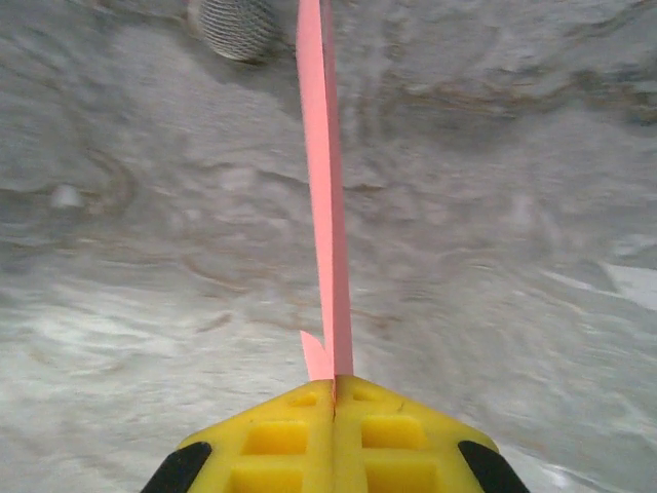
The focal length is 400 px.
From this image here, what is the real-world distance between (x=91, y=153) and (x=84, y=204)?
0.037 m

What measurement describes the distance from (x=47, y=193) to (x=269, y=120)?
0.575ft

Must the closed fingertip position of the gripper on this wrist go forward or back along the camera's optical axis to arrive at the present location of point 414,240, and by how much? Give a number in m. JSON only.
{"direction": "forward", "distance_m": 0.137}

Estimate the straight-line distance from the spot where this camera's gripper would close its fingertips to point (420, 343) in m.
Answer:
0.141

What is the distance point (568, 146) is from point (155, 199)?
25.4cm

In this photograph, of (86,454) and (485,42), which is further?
(86,454)

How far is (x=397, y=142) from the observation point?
0.238 m

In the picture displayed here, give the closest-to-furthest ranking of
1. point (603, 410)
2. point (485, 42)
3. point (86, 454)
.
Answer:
point (603, 410) < point (485, 42) < point (86, 454)

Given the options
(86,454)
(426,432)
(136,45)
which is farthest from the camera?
(136,45)

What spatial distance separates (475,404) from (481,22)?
218mm

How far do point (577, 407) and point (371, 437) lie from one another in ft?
0.606

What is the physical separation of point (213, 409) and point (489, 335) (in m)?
0.169

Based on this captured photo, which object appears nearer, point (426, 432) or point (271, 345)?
point (426, 432)

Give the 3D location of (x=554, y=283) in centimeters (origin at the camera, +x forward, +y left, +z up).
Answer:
(21.2, -12.0, -2.0)

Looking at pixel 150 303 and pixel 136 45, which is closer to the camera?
pixel 150 303

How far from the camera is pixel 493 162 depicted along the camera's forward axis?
22.5 centimetres

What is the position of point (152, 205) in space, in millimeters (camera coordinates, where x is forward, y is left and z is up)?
(270, 120, 28)

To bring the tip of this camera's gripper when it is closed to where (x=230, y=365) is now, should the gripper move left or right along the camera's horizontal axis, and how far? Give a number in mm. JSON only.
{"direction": "left", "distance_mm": 62}

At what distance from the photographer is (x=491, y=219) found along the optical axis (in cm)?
22.2

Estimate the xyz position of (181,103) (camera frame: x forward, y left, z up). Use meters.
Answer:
(0.273, 0.102, 0.098)

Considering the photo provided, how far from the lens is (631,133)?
211 mm

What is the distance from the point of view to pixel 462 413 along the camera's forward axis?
0.215 meters

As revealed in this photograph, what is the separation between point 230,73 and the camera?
0.267 metres

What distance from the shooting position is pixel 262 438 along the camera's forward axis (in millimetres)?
72

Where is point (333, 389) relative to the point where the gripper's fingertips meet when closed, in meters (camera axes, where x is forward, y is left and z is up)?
(-0.010, 0.000, 0.006)

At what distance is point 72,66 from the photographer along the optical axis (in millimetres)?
296

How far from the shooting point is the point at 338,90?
0.817 feet
